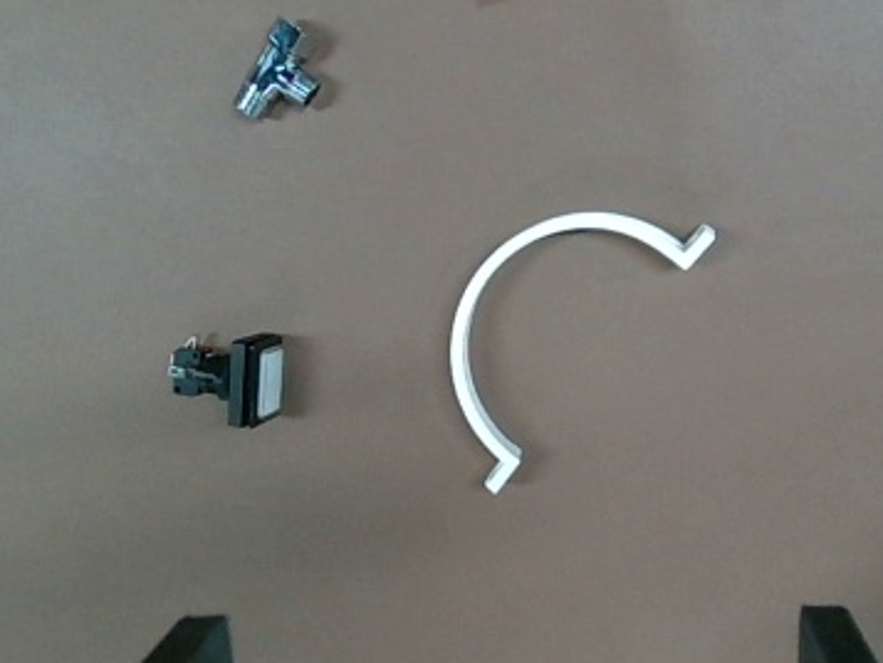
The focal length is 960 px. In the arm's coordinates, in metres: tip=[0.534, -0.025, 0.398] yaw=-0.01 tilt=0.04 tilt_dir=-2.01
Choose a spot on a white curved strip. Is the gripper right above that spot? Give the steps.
White curved strip: pixel (582, 221)
Going straight down, the gripper lands at: (576, 288)
Offset right in the image ≈ 0.005 m
Offset up in the image ≈ 0.040 m
Image right, in the arm's axes = (cos(yaw), sin(yaw)) = (cos(-0.01), sin(-0.01)) = (1.000, -0.010)
Image up, in the arm's axes = (-sin(yaw), cos(yaw)) = (0.010, 1.000)
Move = offset right · image right + offset up · image up = 0.005 · (1.000, -0.010) + 0.040 · (0.010, 1.000) = (0.005, 0.040) m
New position = tip + move = (0.534, -0.025) + (0.005, 0.040) = (0.539, 0.015) m
Distance to move = √(0.005² + 0.040²) = 0.040 m
Lined up (within 0.02 m)? 0.040 ≥ 0.02, so no
